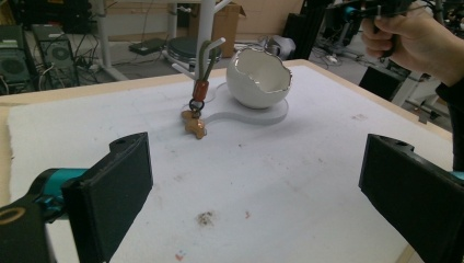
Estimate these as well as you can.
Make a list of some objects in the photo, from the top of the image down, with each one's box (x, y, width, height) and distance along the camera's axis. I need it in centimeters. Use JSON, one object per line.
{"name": "cardboard box", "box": [188, 2, 58, 56], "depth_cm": 243.0}
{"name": "keychain with green strap", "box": [182, 41, 35, 98], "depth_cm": 41.5}
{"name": "white cracked eggshell bowl", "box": [227, 48, 65, 60], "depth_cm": 53.1}

